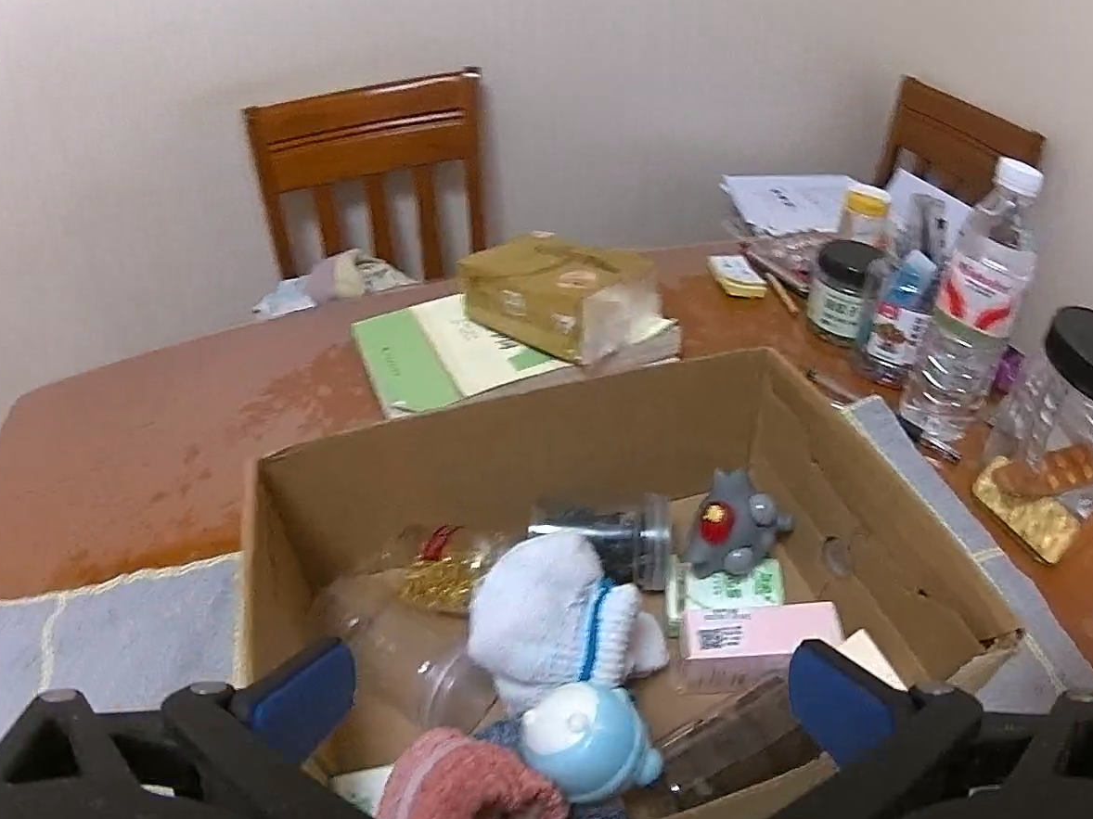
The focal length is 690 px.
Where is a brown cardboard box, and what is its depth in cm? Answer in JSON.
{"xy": [557, 295], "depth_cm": 47.5}
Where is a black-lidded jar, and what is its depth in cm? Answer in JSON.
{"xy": [835, 300], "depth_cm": 55.1}
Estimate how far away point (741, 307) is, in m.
0.624
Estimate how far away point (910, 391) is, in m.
0.482
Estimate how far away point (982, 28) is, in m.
0.898
